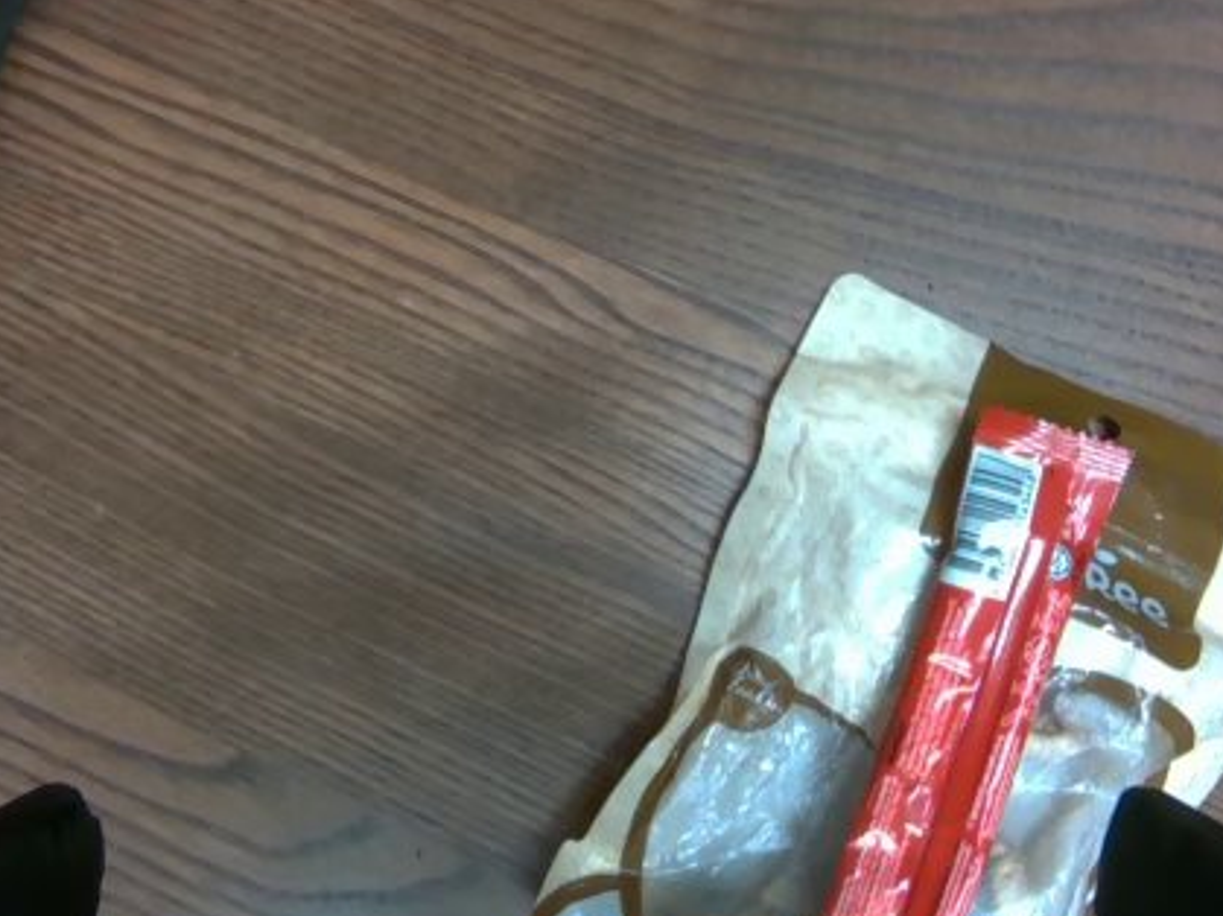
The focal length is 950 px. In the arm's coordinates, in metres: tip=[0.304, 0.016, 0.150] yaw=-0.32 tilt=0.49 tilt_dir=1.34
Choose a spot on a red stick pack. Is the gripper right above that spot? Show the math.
Red stick pack: at (1046, 474)
Where the gripper would land: (609, 653)
Gap right in the picture ≈ 0.099 m
Gap up in the picture ≈ 0.047 m
Picture right, in the arm's axes = (cos(yaw), sin(yaw)) = (cos(-0.32), sin(-0.32)) = (0.949, -0.315)
Picture up, in the arm's axes = (-sin(yaw), cos(yaw)) = (0.315, 0.949)
Move = gap right * picture right + gap up * picture up = 0.099 * (0.949, -0.315) + 0.047 * (0.315, 0.949) = (0.109, 0.013) m
New position = tip + move = (0.304, 0.016) + (0.109, 0.013) = (0.413, 0.029) m
Length of the move = sqrt(0.109^2 + 0.013^2) = 0.110 m
Lined up (within 0.02 m)? 0.110 >= 0.02, so no
